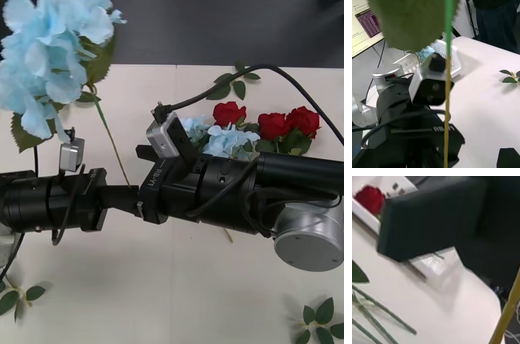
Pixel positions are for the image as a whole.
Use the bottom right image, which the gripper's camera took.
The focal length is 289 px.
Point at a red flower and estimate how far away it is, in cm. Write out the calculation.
Pixel: (371, 199)
Edges: (364, 208), (379, 189)
Size in pixels = √((379 − 364)² + (208 − 189)²) = 24 px
Real size ≈ 5.8 cm
Distance = focal length × real size ÷ size in pixels = 289 × 5.8 ÷ 24 = 69.8 cm
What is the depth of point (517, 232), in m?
0.135
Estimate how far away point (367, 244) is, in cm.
62.8
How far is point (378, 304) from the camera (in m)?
0.481
